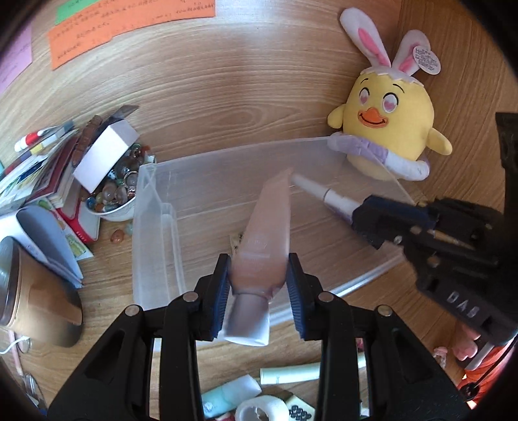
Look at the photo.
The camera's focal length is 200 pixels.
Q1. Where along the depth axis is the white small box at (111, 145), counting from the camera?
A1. approx. 15.1 centimetres

